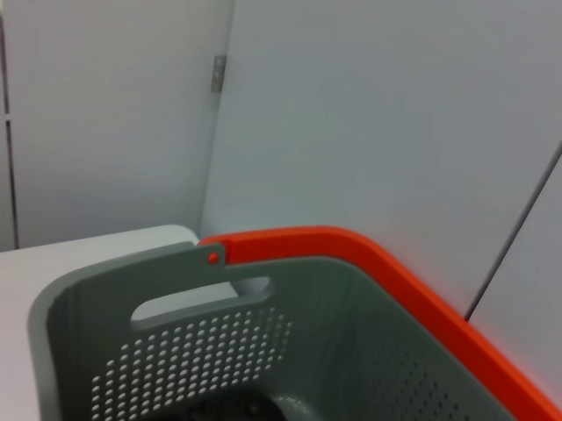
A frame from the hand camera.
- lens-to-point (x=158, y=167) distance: 724 millimeters
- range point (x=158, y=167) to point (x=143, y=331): 378 millimeters
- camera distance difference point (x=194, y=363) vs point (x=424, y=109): 58 millimeters
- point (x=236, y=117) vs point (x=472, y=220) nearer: Point (x=472, y=220)
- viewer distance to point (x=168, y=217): 788 millimeters
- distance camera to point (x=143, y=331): 384 millimeters
